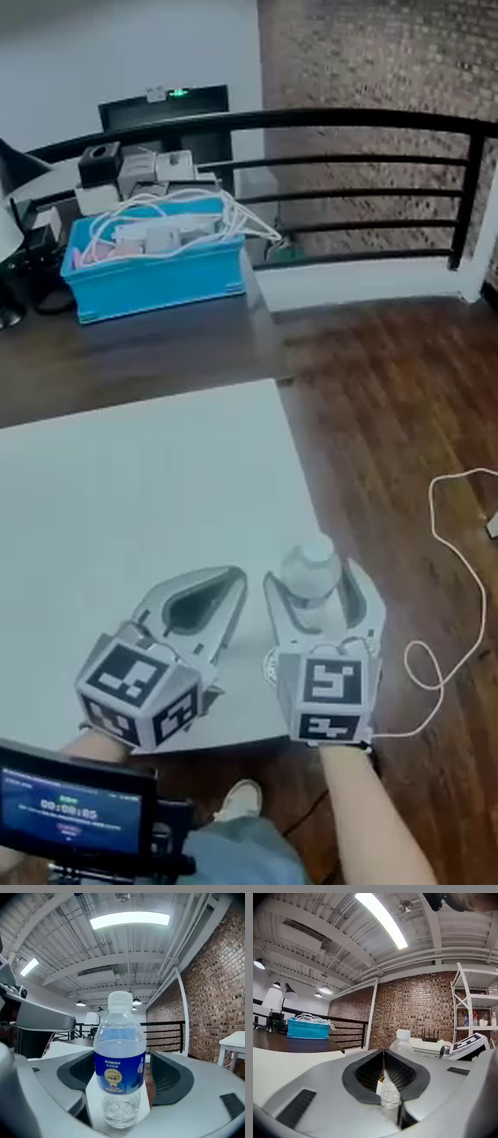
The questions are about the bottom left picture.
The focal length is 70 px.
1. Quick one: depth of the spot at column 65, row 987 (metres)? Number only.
3.07
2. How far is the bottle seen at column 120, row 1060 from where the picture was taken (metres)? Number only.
0.06
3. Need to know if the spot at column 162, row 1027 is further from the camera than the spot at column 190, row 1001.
yep
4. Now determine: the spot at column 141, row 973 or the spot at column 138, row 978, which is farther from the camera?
spot at column 138, row 978
